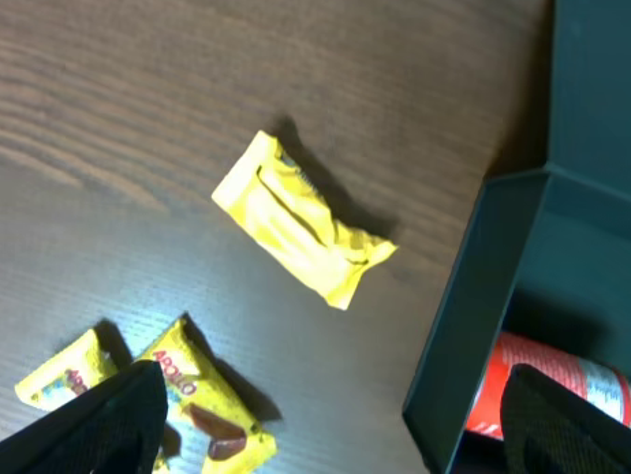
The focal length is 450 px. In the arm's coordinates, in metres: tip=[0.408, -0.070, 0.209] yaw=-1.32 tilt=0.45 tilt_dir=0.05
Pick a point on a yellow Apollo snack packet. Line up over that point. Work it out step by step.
Yellow Apollo snack packet: pixel (325, 250)
Spot straight below the gripper: (300, 276)
Error right in the image ≈ 0.015 m
Error up in the image ≈ 0.018 m
Image right, in the arm's axes = (cos(yaw), sin(yaw)) = (cos(-1.32), sin(-1.32)) = (0.248, -0.969)
Image up, in the arm's axes = (-sin(yaw), cos(yaw)) = (0.969, 0.248)
Move = error right * image right + error up * image up = 0.015 * (0.248, -0.969) + 0.018 * (0.969, 0.248) = (0.021, -0.010) m
Goal = tip + move = (0.408, -0.070) + (0.021, -0.010) = (0.429, -0.080) m
Length of the move = sqrt(0.021^2 + (-0.010)^2) = 0.023 m
Lined up before moving (within 0.02 m)? 0.023 >= 0.02, so no
